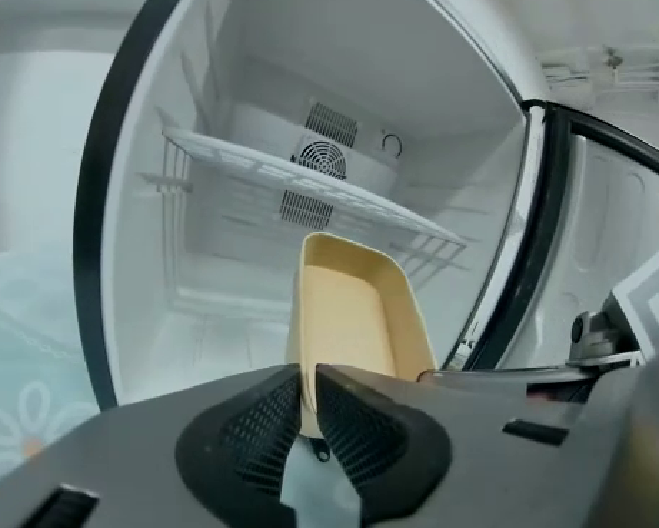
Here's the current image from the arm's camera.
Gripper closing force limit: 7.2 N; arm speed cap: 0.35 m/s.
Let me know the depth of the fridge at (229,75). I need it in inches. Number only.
7.9
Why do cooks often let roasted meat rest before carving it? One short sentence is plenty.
Resting helps the meat hold on to more of its juices when it is cut.
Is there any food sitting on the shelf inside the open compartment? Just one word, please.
No
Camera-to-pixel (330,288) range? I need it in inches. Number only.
7.7
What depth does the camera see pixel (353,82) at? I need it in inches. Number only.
10.1
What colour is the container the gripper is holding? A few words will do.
Pale yellow or cream
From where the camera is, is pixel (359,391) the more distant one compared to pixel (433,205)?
no
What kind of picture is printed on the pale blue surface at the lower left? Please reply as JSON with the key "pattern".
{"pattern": "flower"}
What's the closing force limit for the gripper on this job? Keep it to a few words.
7.2 N
